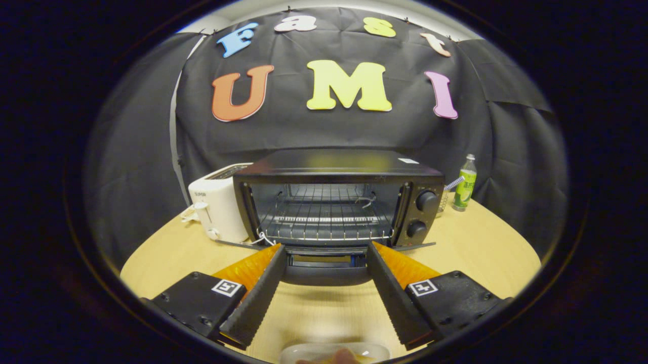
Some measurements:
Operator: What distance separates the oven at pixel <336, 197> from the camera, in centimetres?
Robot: 45.9 centimetres.
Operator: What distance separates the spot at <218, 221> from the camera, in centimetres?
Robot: 28.1 centimetres.
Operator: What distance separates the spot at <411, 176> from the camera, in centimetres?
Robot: 21.6 centimetres.
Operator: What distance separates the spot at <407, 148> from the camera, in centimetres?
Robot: 62.1 centimetres.
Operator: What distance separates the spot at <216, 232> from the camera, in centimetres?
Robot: 29.2 centimetres.
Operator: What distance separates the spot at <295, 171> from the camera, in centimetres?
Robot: 22.8 centimetres.
